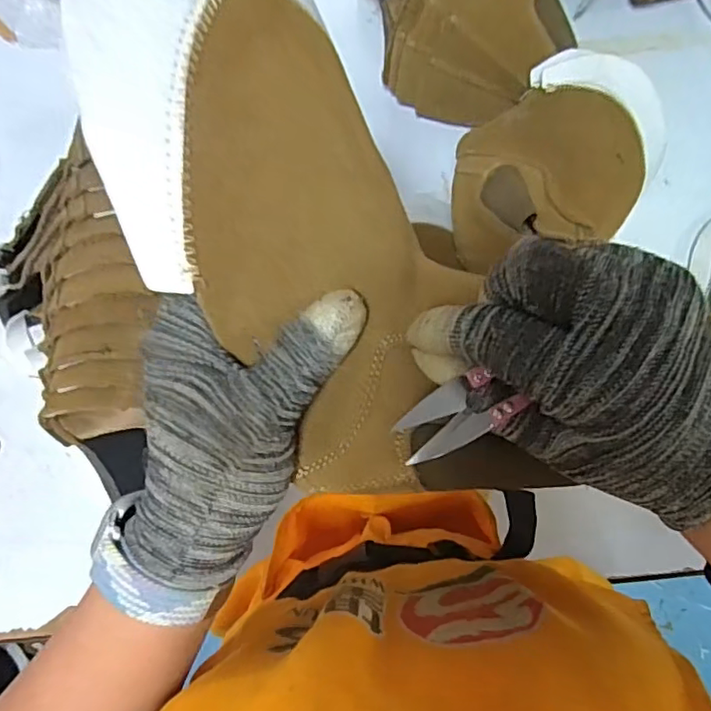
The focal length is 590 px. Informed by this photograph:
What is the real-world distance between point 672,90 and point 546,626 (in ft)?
2.141

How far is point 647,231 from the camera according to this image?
0.639 meters

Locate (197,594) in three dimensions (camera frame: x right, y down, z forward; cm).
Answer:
(-6.7, 10.7, 24.8)

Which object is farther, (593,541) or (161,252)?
(593,541)

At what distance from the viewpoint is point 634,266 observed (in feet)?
0.674

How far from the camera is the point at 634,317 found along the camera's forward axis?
0.186 metres

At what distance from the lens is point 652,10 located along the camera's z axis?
712mm

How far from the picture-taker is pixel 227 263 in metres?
0.229

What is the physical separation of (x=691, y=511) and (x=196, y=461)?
0.643 ft

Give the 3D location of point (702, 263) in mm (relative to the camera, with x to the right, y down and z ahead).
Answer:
(372, -90, 612)

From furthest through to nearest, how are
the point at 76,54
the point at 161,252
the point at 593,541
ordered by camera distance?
the point at 593,541 > the point at 161,252 > the point at 76,54

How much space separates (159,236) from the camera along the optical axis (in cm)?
22.0

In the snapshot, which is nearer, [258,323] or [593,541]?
[258,323]

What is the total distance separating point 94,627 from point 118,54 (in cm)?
23.1

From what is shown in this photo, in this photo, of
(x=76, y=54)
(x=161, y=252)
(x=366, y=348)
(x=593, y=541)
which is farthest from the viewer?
(x=593, y=541)

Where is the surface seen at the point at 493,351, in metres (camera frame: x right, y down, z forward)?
(0.049, 0.001, 0.200)

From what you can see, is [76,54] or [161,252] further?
[161,252]

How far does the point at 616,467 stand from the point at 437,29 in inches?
21.27

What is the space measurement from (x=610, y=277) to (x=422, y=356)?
75 mm

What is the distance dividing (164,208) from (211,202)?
0.015 metres

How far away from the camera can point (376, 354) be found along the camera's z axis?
24.8cm

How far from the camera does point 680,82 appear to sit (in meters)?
0.680

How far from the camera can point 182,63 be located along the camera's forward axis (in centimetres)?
21.5
